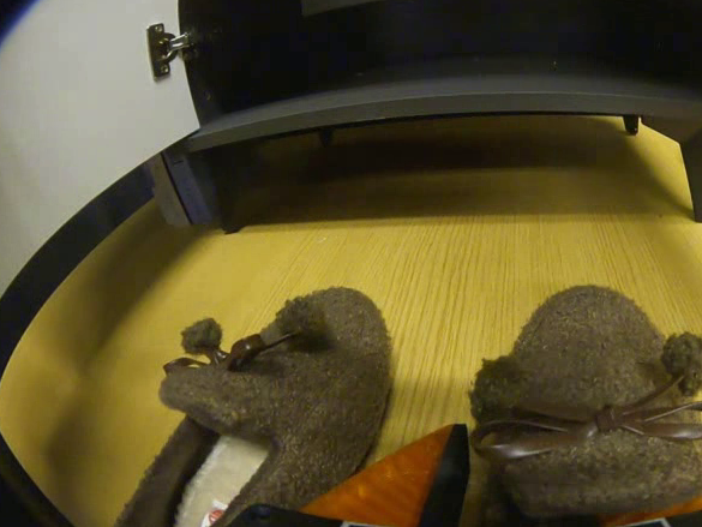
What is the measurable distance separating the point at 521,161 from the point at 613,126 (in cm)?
19.1

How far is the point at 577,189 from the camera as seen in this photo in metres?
0.291

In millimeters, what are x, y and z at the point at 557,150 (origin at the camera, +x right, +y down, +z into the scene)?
(221, -148, 364)

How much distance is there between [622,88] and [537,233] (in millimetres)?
142

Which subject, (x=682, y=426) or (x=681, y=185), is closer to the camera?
(x=682, y=426)

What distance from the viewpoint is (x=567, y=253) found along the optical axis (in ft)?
0.751

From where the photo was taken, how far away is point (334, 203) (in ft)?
1.264

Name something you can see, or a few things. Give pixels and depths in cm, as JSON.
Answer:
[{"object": "wood-look floor", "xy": [501, 241], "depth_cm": 26.0}]

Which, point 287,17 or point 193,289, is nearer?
point 193,289

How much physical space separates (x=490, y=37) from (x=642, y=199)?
324mm

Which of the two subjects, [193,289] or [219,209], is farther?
[219,209]

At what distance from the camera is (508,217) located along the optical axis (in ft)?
0.926

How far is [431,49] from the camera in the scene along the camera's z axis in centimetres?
43.9

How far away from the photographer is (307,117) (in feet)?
0.895

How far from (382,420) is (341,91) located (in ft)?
0.995

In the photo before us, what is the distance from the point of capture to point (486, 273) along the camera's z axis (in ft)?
0.785

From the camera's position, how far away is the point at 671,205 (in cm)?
23.3

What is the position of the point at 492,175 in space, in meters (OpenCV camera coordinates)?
(0.135, -0.099, 0.348)
